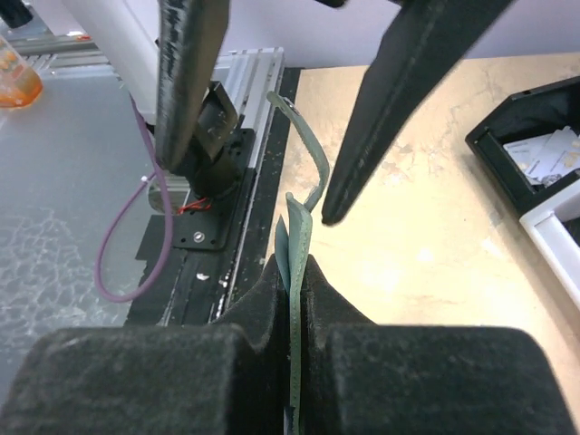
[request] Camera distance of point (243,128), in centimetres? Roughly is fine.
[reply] approximately 53 cm
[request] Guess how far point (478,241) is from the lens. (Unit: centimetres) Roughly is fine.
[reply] approximately 39 cm
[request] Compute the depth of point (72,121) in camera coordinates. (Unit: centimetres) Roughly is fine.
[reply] approximately 62 cm
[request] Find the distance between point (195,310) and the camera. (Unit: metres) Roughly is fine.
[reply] approximately 0.40 m
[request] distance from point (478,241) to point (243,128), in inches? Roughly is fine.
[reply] approximately 14 in
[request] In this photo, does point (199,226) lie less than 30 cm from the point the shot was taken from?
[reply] no
